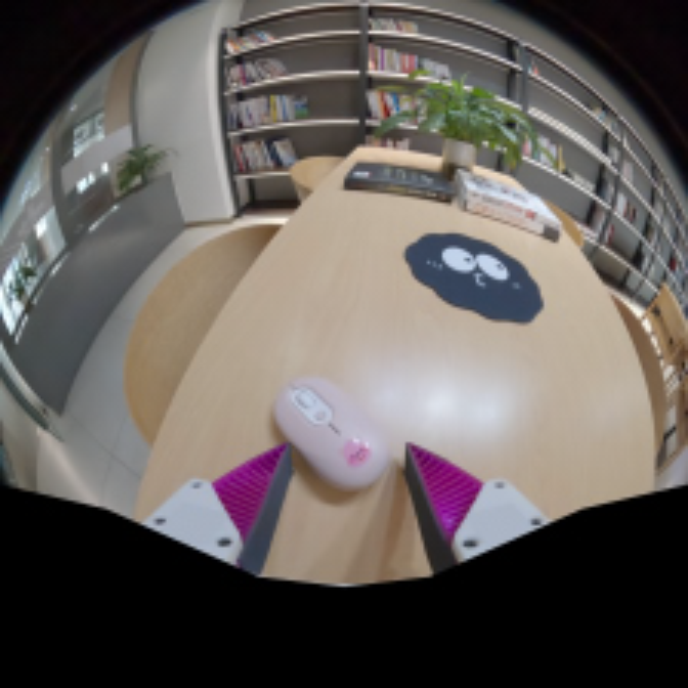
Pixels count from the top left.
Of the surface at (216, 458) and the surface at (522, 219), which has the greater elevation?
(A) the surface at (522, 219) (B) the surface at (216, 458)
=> A
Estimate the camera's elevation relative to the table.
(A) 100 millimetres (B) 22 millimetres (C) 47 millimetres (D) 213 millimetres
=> D
